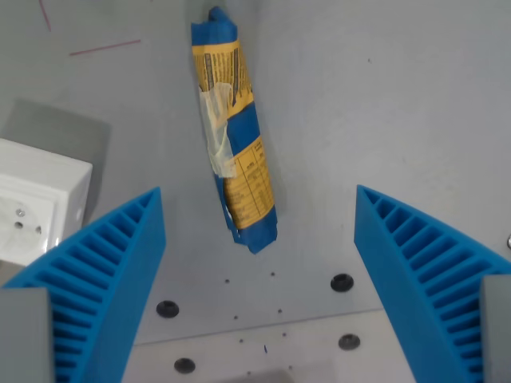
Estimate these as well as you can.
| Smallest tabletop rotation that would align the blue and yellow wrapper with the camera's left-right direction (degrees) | 79° |
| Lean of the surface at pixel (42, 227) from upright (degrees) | 70° |
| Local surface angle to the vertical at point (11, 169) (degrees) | 3° |
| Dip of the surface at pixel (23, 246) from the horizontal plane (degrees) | 7° |
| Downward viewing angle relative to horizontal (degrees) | 65° |
